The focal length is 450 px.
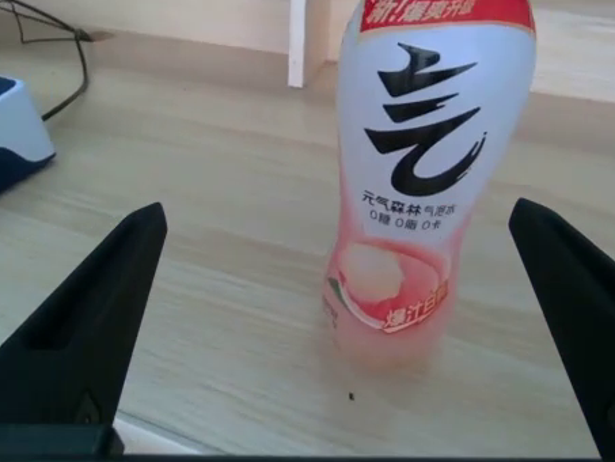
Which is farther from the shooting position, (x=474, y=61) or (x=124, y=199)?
(x=124, y=199)

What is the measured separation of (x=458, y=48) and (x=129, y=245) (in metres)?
0.100

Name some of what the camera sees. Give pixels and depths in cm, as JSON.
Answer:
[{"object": "bottle", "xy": [421, 193], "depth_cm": 15.2}]

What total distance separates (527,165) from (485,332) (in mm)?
186

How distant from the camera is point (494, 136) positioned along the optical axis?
0.141 meters

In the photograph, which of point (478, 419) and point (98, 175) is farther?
point (98, 175)

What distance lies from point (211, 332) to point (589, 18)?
43.0 centimetres

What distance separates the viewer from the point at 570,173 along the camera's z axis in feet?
1.133

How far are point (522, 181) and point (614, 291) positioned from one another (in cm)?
27.2

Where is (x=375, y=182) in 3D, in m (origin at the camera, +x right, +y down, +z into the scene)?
(0.023, -0.017, 0.156)

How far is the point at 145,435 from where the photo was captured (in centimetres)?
18.8

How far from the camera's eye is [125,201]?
0.316 meters

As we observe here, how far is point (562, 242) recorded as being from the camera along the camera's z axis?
0.102m

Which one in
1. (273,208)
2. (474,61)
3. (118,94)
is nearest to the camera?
(474,61)

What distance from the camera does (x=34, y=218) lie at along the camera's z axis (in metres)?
0.302

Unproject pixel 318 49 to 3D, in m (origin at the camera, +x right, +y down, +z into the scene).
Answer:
(0.012, -0.198, 0.494)

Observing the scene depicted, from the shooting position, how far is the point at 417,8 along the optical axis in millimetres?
126

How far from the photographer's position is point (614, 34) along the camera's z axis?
40.7 cm
